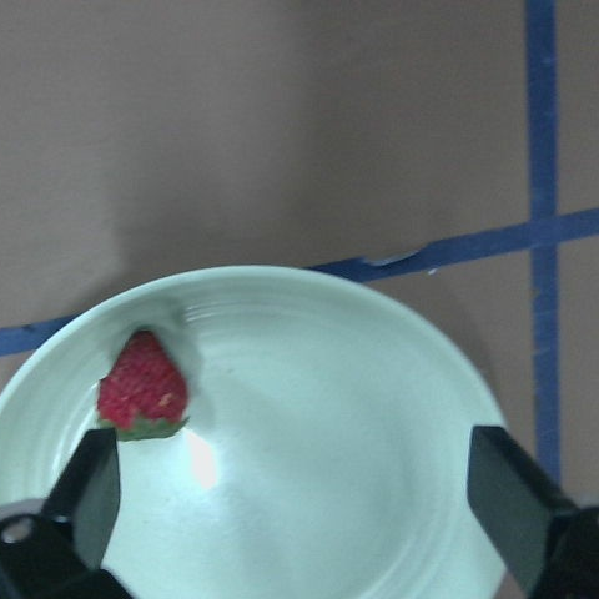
**Along the tool's pointing axis, how far past the tip is the plate at 311,479?**
That'd be 2.3 inches.

**sideways and vertical correction to aim the gripper at the plate at 311,479?**
Move 0.4 inches right and 1.8 inches down to align with the plate at 311,479.

**Approach-axis distance from fingertips to the small red strawberry at 142,399, please.**
The small red strawberry at 142,399 is 1.2 inches ahead.

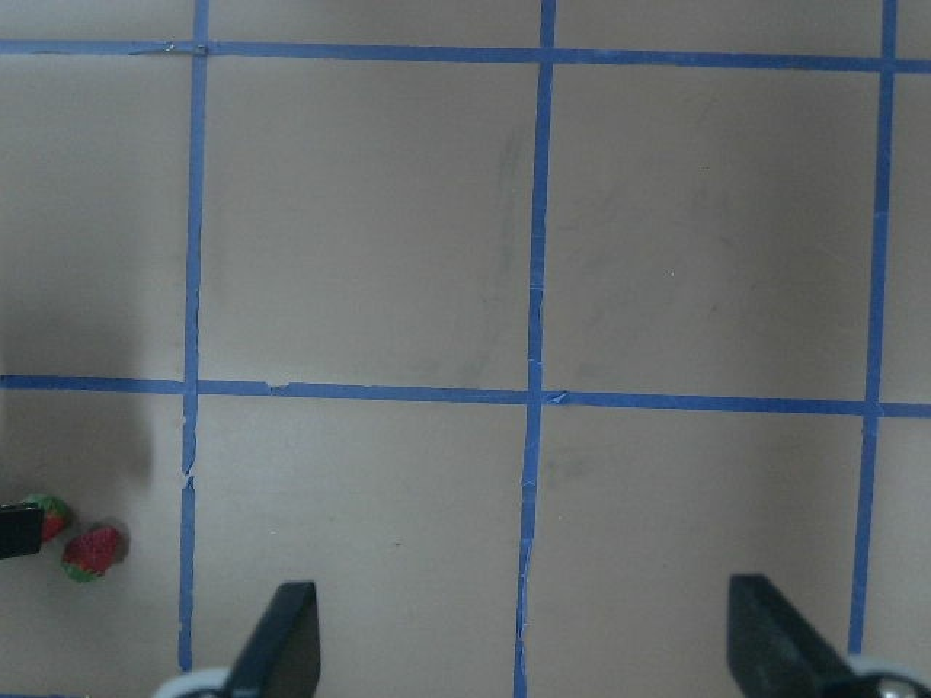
**Along the tool's pointing axis, how far past the tip is the small red strawberry at 89,556?**
That'd be 11.3 inches.

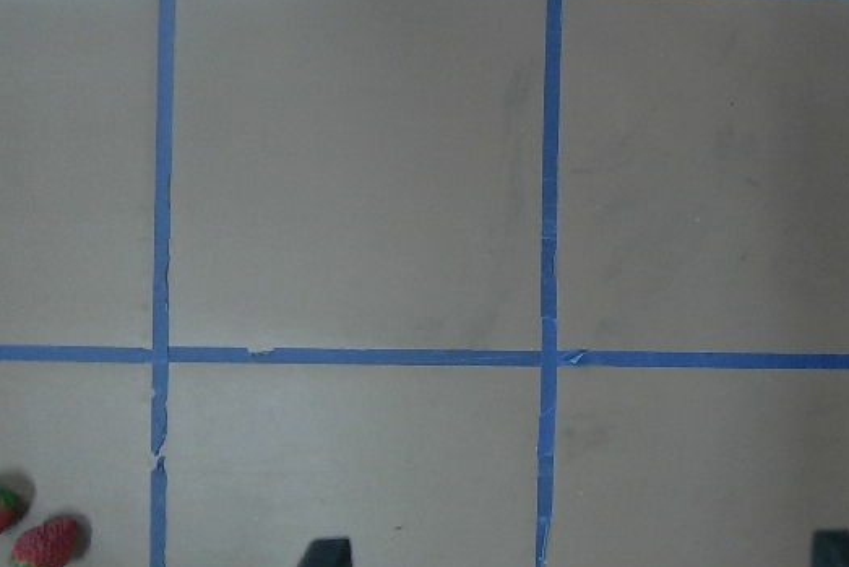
**Along the tool's pointing axis, how far past the tip is the small red strawberry at 43,549?**
That'd be 10.7 inches.

